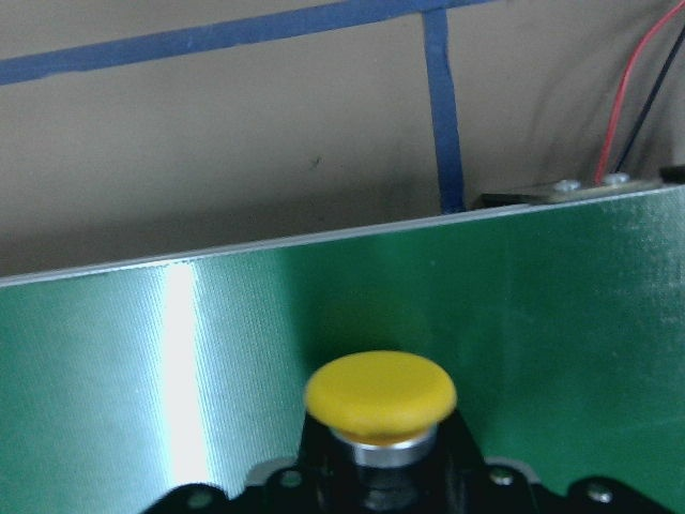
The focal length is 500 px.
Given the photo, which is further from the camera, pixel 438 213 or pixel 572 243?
pixel 438 213

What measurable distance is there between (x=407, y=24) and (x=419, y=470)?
168mm

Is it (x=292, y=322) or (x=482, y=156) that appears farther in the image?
(x=482, y=156)

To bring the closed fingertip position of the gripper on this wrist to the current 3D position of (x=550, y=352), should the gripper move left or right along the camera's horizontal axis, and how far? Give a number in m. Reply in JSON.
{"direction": "right", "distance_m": 0.050}

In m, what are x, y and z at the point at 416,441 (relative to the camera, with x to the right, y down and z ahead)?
(0.019, 0.050, 0.134)

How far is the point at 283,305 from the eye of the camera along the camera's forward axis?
0.150 metres

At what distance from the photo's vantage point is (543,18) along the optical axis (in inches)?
7.94

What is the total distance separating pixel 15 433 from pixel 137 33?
15.9 centimetres

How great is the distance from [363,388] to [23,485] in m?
0.118

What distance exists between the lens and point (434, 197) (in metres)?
0.213

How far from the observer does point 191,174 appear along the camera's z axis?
215mm

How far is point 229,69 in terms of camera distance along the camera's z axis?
209 millimetres

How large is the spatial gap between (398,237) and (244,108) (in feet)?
0.343

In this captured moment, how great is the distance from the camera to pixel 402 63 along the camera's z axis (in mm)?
206

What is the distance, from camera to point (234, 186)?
0.706ft

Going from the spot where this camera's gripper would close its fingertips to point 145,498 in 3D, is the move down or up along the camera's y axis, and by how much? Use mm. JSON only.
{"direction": "down", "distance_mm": 20}

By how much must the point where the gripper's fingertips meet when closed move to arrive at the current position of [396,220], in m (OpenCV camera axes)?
(0.011, -0.074, 0.055)

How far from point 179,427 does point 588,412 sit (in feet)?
0.415

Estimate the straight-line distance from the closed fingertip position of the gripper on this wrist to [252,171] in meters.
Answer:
0.120

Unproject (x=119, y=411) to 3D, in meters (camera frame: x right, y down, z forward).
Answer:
(-0.071, 0.049, 0.157)

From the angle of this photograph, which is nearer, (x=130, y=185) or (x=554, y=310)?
(x=554, y=310)

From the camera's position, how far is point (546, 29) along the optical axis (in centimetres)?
20.2

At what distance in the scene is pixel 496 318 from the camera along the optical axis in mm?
148

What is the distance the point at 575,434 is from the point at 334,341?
79 millimetres

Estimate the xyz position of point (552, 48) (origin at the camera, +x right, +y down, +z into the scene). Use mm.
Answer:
(85, -85, 203)
